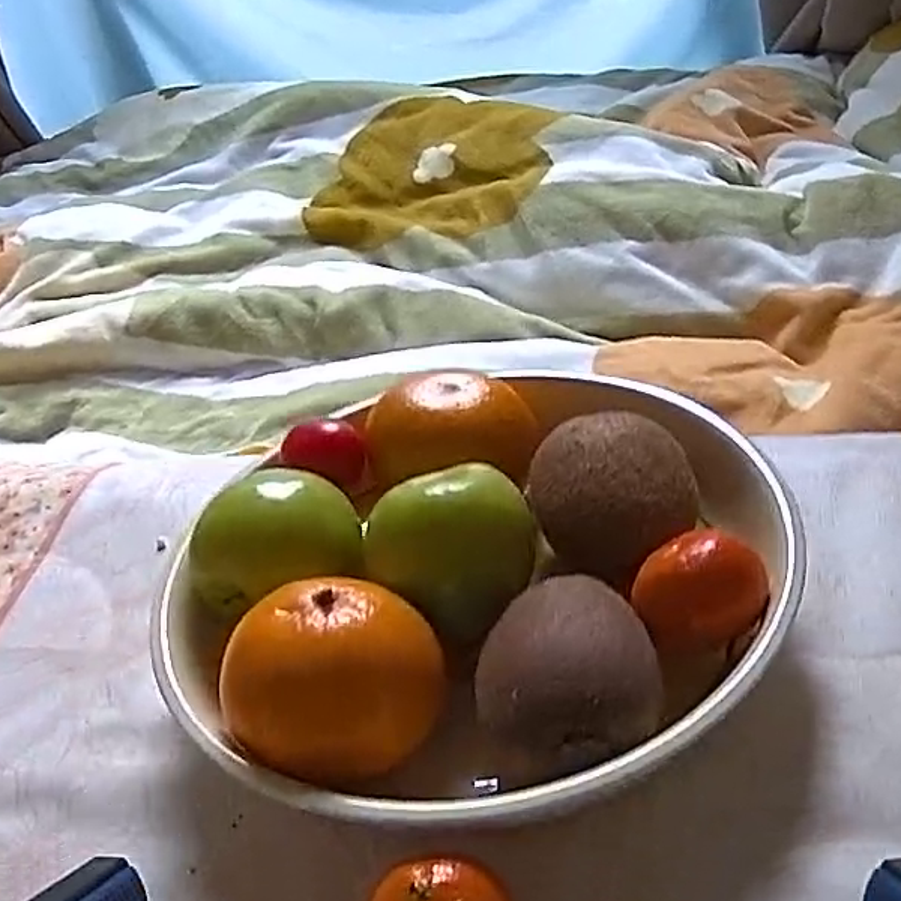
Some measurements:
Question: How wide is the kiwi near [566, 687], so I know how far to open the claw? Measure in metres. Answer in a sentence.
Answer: The breadth of the kiwi near [566, 687] is about 0.050 metres.

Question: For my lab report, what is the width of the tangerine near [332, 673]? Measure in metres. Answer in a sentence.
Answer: The tangerine near [332, 673] is roughly 0.061 metres across.

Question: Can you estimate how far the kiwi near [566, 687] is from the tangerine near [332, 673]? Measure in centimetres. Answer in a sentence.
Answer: The real-world distance between the tangerine near [332, 673] and the kiwi near [566, 687] is approximately 6.0 centimetres.

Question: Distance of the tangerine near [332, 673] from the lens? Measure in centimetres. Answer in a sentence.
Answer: Along the camera's viewing axis, the tangerine near [332, 673] is 28.8 centimetres out.

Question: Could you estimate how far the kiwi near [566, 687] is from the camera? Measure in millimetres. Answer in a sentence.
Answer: The kiwi near [566, 687] sits 288 millimetres from the camera.

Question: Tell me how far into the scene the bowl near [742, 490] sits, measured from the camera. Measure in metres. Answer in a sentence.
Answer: The bowl near [742, 490] sits 0.357 metres from the camera.

